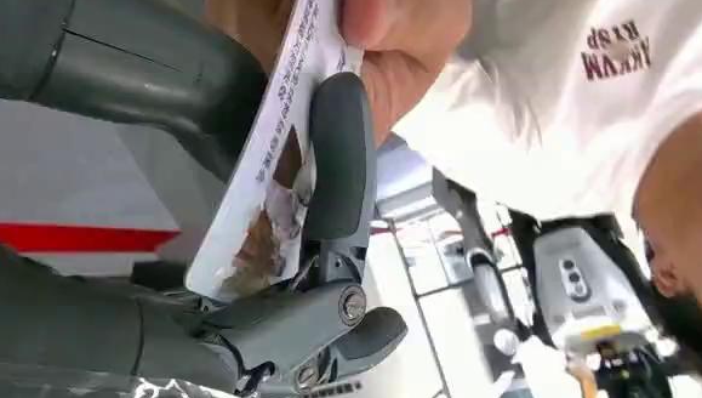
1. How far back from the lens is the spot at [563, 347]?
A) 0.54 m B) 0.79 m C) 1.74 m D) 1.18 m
C
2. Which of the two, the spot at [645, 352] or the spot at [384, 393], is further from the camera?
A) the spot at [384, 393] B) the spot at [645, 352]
A
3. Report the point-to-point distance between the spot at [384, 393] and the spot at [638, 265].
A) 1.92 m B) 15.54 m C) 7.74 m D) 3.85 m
D
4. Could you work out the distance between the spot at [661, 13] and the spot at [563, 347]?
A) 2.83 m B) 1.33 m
B
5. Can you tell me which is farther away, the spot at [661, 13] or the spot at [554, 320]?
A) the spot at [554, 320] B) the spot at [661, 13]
A
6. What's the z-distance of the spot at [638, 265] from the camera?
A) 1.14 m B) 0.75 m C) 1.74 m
C
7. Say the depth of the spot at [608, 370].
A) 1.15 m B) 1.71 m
B
